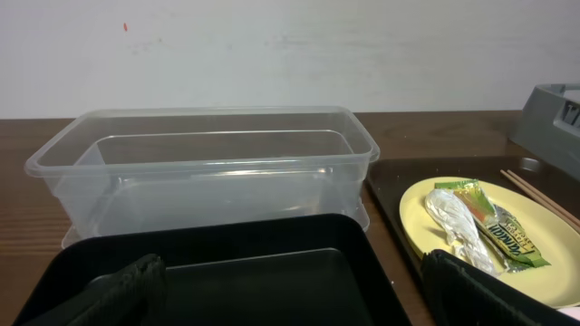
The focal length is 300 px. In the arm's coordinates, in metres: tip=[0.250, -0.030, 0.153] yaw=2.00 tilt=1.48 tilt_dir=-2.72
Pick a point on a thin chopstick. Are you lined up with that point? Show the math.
Thin chopstick: pixel (518, 184)
Going straight down, the gripper lands: below the image
Offset right in the image ≈ 0.326 m
Offset up in the image ≈ 0.270 m
Image right, in the arm's axes = (cos(yaw), sin(yaw)) = (cos(2.00), sin(2.00)) = (-0.416, 0.909)
Image up, in the arm's axes = (-sin(yaw), cos(yaw)) = (-0.909, -0.416)
Move = offset right × image right + offset up × image up = 0.326 × (-0.416, 0.909) + 0.270 × (-0.909, -0.416) = (-0.381, 0.184) m
Target = tip + move = (0.250, -0.030) + (-0.381, 0.184) = (-0.131, 0.154) m
Distance to move = √((-0.381)² + 0.184²) = 0.423 m
Lined up (within 0.02 m)? 0.423 ≥ 0.02, so no
